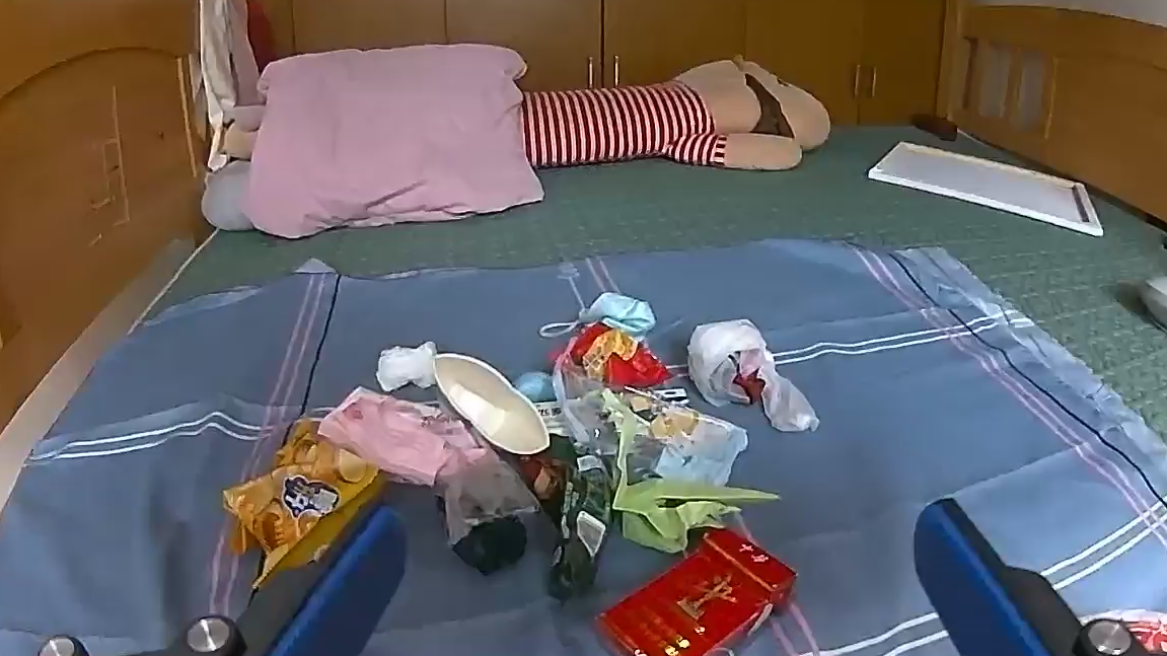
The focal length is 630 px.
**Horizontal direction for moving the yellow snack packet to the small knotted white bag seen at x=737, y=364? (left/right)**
Right

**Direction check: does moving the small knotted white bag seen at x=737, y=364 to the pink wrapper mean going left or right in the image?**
Left

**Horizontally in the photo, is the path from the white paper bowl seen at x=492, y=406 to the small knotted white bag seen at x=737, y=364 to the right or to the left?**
Right

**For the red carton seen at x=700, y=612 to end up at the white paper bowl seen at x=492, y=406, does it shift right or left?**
Left

